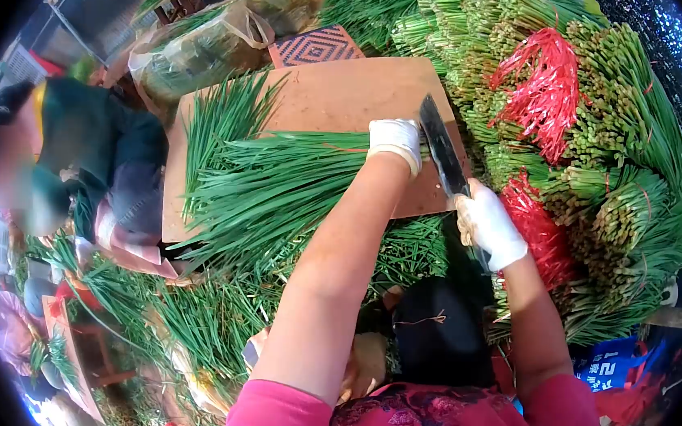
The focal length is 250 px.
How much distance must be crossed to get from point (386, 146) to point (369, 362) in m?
0.420

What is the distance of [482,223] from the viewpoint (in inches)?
10.65

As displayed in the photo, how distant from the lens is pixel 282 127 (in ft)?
1.598

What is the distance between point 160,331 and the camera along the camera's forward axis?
2.190 feet

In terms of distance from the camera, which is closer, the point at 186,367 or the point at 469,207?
the point at 469,207

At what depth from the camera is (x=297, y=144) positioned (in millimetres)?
381

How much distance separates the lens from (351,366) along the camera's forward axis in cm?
41.9

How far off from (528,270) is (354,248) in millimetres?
210

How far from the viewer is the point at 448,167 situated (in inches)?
13.88

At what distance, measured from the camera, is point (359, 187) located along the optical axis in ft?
0.952

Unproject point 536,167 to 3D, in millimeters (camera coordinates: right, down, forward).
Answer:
(395, -89, 385)

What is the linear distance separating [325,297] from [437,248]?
52.2cm

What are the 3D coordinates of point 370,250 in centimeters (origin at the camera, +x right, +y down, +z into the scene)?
(3.1, 4.1, 26.6)

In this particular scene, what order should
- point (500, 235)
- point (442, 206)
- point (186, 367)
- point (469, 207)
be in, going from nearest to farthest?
point (500, 235), point (469, 207), point (442, 206), point (186, 367)

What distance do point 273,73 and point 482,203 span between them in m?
0.528

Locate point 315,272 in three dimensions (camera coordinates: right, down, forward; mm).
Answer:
(-23, 55, 223)

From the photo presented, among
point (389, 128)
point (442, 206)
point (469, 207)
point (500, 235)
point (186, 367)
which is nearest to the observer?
point (500, 235)

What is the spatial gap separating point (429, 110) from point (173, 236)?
541 mm

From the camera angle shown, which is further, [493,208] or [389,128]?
[389,128]

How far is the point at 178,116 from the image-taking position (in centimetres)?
50.6

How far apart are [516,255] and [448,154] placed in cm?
17.9

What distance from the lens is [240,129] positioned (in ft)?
1.567

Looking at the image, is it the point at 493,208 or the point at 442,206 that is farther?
the point at 442,206
